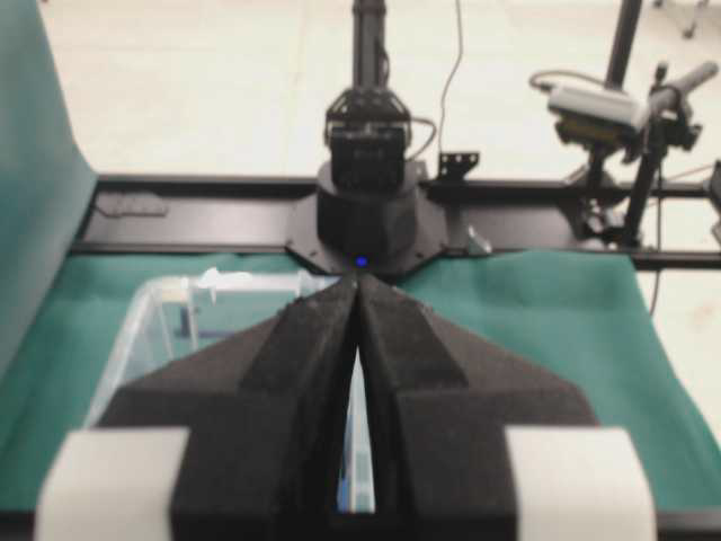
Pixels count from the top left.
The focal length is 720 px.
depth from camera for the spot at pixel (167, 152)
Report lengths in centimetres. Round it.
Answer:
Approx. 240 cm.
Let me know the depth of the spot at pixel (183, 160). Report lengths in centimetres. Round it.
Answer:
Approx. 236 cm.
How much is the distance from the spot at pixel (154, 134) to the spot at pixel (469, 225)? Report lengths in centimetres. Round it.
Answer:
Approx. 183 cm.
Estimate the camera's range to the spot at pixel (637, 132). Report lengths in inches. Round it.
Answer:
Approx. 24 in.
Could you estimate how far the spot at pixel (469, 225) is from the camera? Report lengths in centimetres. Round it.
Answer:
Approx. 92 cm.
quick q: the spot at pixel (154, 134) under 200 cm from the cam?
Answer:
No.
